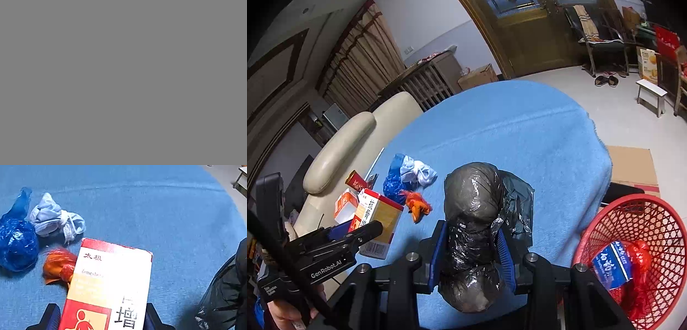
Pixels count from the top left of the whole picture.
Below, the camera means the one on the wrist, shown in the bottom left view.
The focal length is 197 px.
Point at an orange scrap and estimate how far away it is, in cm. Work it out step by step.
Pixel: (58, 265)
Edges: (54, 283), (63, 248)
Apparent size = √((63 - 54)² + (283 - 248)²) = 36 px
Real size ≈ 4.7 cm
Distance from the camera = focal length · real size / apparent size = 197 · 4.7 / 36 = 25.7 cm
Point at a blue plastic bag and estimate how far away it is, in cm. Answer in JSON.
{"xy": [15, 243], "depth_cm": 23.2}
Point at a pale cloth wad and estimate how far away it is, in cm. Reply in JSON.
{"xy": [55, 222], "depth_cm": 26.2}
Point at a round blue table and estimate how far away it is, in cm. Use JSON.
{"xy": [131, 191], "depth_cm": 37.0}
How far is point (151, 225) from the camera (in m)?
0.314
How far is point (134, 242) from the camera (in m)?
0.294
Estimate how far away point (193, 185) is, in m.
0.383
